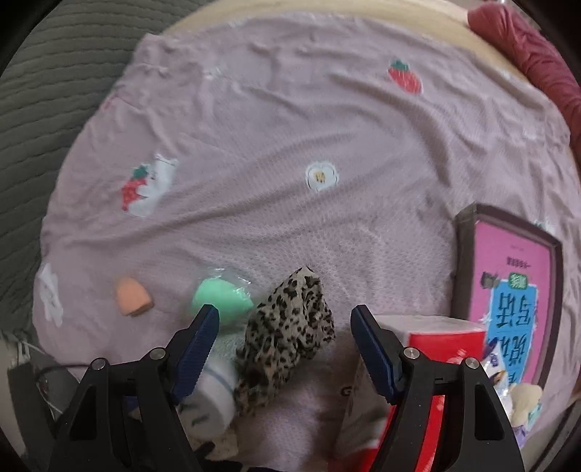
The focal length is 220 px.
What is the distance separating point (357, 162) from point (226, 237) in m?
0.151

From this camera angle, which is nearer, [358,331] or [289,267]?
[358,331]

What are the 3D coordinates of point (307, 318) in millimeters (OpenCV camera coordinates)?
(13, 45, 137)

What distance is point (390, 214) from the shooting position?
0.197 m

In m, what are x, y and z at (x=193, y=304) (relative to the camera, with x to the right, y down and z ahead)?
(-0.076, 0.045, 0.166)

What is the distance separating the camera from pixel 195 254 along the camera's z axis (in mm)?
207

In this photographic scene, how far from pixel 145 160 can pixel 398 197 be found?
0.315 m

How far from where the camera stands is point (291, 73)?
0.801 feet

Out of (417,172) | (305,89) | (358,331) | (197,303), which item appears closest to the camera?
(358,331)

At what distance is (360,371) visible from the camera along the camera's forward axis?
0.153 m

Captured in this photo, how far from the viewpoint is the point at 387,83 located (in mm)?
220

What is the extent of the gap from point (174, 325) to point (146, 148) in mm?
242

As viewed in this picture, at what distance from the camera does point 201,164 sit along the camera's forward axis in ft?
0.763

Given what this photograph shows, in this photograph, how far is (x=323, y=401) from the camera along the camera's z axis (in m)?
0.171

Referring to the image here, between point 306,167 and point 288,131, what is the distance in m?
0.053

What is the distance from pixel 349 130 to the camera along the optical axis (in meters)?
0.219

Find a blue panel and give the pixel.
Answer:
(512, 301)

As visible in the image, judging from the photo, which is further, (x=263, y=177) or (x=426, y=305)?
(x=263, y=177)
